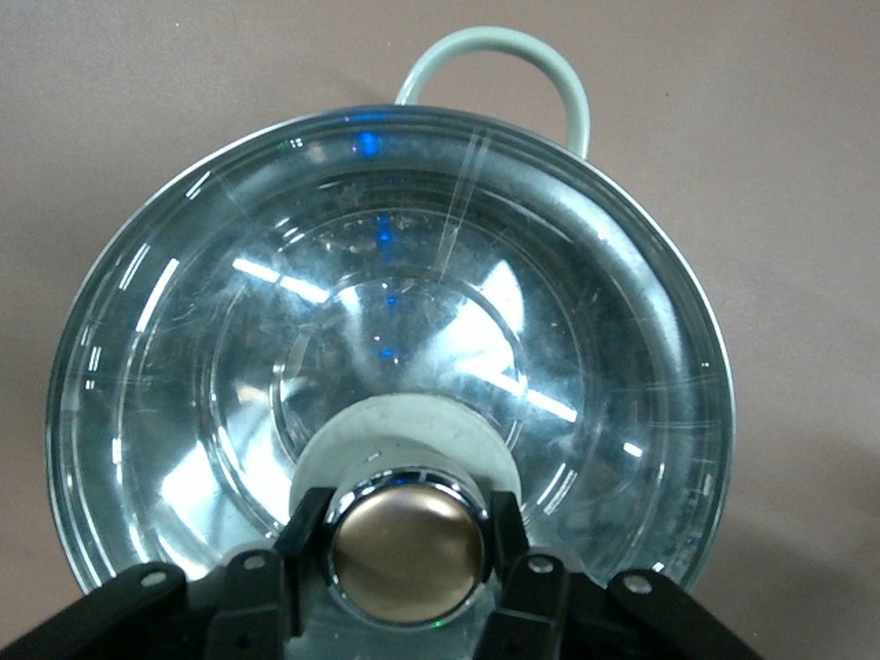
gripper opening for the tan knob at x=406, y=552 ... 0.036 metres.
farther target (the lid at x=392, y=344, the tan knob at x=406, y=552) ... The lid.
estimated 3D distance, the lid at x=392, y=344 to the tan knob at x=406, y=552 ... 0.096 metres.
